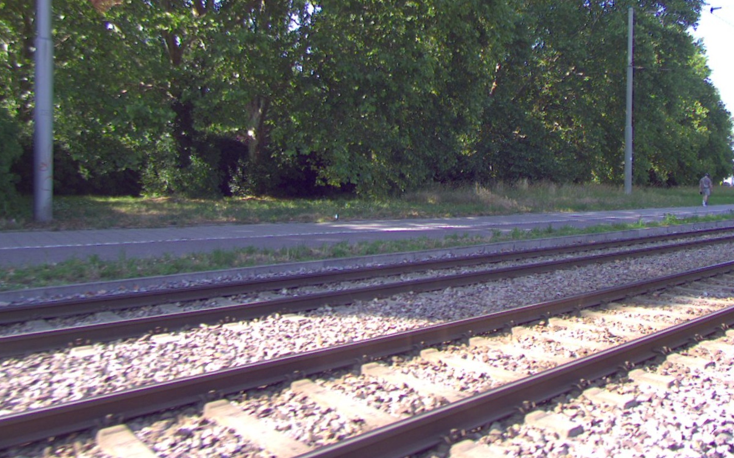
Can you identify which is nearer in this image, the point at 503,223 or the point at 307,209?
the point at 503,223

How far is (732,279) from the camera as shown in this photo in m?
9.02

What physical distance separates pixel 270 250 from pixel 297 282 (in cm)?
166

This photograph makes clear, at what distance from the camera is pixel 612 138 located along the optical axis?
41.6m

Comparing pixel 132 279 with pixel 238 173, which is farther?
pixel 238 173

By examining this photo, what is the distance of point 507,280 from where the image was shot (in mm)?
8209

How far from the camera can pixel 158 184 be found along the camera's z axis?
20493 millimetres

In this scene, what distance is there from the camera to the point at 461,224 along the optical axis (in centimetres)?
1550

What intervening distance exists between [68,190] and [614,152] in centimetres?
3444

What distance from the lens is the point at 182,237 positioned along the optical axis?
447 inches

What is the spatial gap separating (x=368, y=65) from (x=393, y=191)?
31.2 feet

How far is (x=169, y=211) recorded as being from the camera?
15549 mm

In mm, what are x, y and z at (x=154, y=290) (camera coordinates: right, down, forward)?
(-2378, 660, 6843)

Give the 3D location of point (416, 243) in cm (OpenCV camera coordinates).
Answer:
(94, 27, 1130)

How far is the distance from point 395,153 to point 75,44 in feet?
54.6

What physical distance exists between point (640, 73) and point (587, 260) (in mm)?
31631

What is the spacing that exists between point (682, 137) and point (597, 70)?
1244 inches

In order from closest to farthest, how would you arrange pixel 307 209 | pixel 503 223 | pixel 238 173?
pixel 503 223, pixel 307 209, pixel 238 173

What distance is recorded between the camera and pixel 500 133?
117 feet

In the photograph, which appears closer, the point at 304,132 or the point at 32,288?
the point at 32,288

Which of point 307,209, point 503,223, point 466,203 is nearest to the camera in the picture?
point 503,223

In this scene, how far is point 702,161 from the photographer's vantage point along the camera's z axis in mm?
71503

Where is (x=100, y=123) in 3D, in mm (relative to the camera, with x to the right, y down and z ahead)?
(-6933, -2655, 15646)
